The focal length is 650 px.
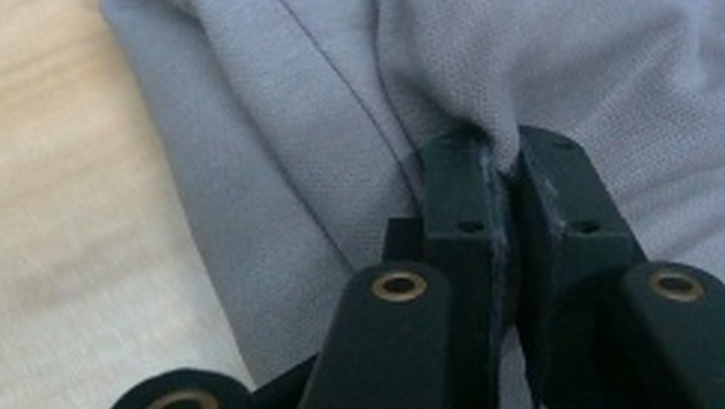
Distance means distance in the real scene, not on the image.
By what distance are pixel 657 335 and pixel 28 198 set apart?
0.109 metres

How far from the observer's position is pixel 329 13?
107mm

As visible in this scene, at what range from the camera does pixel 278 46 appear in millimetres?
103

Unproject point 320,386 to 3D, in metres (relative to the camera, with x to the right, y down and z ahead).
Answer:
(-0.003, 0.016, 0.059)

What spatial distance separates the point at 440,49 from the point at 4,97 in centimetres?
8.8

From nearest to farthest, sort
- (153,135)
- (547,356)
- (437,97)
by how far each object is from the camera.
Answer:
(547,356) < (437,97) < (153,135)

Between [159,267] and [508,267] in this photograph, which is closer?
[508,267]

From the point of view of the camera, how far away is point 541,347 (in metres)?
0.078

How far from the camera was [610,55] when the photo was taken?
4.09 inches

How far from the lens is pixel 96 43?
0.443ft

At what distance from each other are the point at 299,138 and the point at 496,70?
3.2 centimetres

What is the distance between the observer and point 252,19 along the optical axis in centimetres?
10.5

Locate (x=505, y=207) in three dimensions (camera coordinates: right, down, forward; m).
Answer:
(0.021, 0.000, 0.091)

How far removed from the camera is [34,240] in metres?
0.120

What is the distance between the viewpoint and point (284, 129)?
10.0 cm

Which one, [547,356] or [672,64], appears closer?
[547,356]

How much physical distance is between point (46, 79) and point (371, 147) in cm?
7.4

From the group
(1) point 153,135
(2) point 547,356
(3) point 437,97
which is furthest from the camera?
(1) point 153,135

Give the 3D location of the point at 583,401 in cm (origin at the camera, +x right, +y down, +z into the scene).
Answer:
(2.7, 2.4, 7.7)

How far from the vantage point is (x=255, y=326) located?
95mm

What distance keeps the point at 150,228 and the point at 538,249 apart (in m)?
0.070

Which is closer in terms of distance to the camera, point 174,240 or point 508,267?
point 508,267
